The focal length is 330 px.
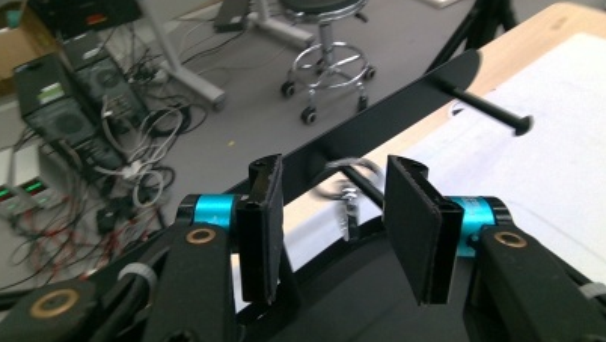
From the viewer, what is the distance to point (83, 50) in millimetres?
1315

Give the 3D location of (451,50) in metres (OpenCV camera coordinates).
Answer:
(0.595, -0.484, 1.300)

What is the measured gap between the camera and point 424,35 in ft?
5.43

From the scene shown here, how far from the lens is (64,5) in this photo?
2003 millimetres

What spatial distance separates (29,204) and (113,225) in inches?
16.84

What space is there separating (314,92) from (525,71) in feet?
3.51

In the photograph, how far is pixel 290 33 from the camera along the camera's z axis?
1.75m

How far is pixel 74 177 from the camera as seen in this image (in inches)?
56.19

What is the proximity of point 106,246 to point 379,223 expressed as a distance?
1194 millimetres

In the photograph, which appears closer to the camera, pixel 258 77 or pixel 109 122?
pixel 109 122

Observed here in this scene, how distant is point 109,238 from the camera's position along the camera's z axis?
1.19 meters

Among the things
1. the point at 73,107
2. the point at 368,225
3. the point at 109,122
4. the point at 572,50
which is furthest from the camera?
the point at 109,122

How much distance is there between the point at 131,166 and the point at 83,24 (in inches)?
55.94

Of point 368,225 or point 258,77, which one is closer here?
point 368,225

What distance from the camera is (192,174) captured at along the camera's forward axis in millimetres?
1309

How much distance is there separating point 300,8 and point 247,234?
1109 mm

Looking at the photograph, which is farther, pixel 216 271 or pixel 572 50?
pixel 572 50

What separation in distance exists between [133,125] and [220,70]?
0.54 meters

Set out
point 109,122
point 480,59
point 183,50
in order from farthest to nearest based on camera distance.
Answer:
point 183,50, point 109,122, point 480,59

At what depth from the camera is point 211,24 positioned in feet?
6.81

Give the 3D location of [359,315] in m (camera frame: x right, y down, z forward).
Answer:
(0.046, 0.119, 0.270)

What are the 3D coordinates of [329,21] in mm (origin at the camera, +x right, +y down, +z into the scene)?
(85, -484, 1052)

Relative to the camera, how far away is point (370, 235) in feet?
0.99
